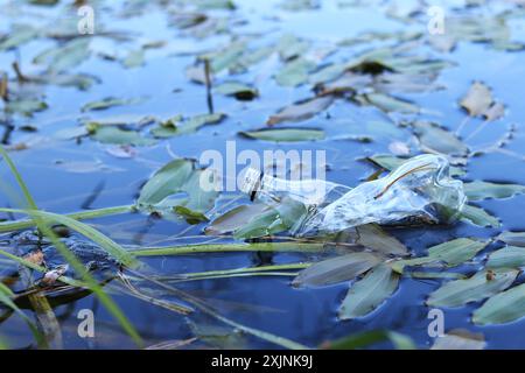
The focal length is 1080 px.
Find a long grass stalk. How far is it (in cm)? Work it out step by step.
Location: (224, 247)
Opposite edges: (131, 252), (322, 245)
Apparent size = sqrt((322 - 131)^2 + (252 - 245)^2) = 191 px
Real size: about 17.9 cm
Distance = focal length * real size / apparent size = 1080 * 17.9 / 191 = 101.2 cm
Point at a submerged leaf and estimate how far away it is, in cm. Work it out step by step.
Location: (446, 254)
Opposite edges: (392, 267), (487, 244)
Apparent size = sqrt((487 - 392)^2 + (267 - 244)^2) = 98 px
Real size: about 8.8 cm
Distance = focal length * real size / apparent size = 1080 * 8.8 / 98 = 97.0 cm
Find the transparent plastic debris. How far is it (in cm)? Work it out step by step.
Location: (369, 198)
Opposite edges: (252, 198), (462, 194)
Apparent size = sqrt((462 - 252)^2 + (198 - 194)^2) = 210 px
Real size: about 20.0 cm
Distance = focal length * real size / apparent size = 1080 * 20.0 / 210 = 102.9 cm
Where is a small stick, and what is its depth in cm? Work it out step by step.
Location: (208, 85)
Opposite edges: (205, 58), (211, 113)
Apparent size = sqrt((211 - 205)^2 + (113 - 58)^2) = 55 px
Real size: about 7.1 cm
Distance = focal length * real size / apparent size = 1080 * 7.1 / 55 = 139.4 cm
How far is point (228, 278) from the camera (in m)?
0.976
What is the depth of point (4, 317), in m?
0.943
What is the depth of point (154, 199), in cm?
110.0
